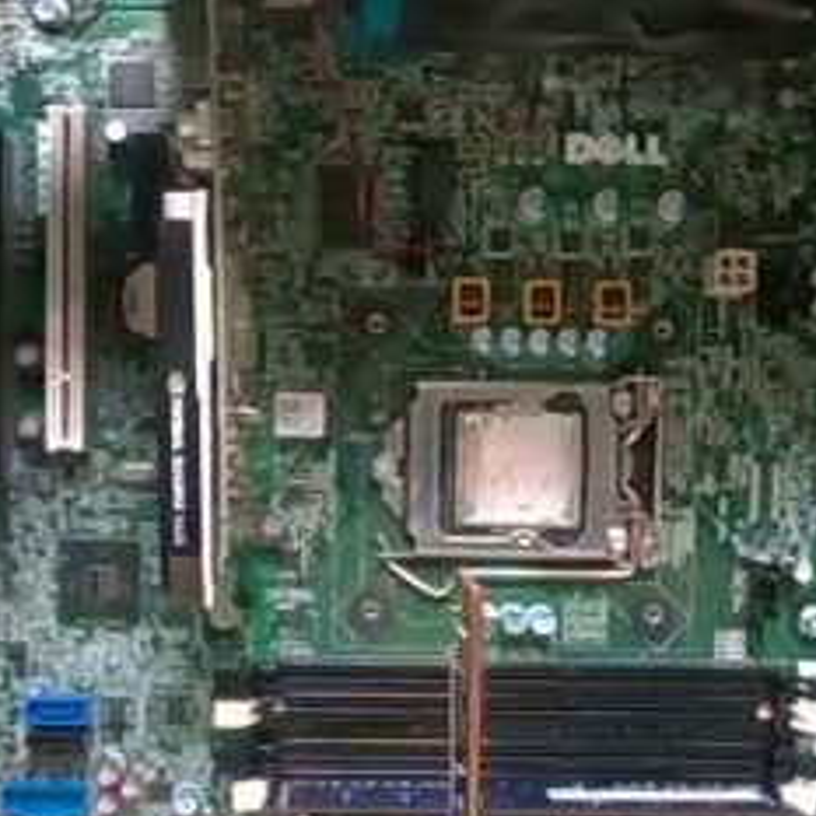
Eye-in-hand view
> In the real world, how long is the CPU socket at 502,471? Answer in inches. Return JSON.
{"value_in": 2.9}
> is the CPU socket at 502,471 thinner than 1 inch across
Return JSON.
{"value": false}
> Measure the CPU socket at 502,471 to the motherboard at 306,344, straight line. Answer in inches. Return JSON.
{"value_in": 2.4}
